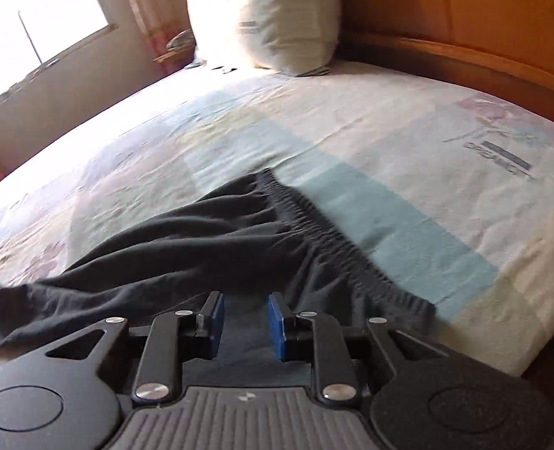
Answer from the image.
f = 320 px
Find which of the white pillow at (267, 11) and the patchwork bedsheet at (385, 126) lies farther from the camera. the white pillow
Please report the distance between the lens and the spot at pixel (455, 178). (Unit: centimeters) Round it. 31 cm
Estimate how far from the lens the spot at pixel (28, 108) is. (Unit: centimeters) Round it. 181 cm
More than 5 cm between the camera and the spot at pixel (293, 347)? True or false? true
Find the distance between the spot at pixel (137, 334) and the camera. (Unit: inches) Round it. 3 in
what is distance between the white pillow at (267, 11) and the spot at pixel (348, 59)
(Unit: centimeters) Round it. 24 cm
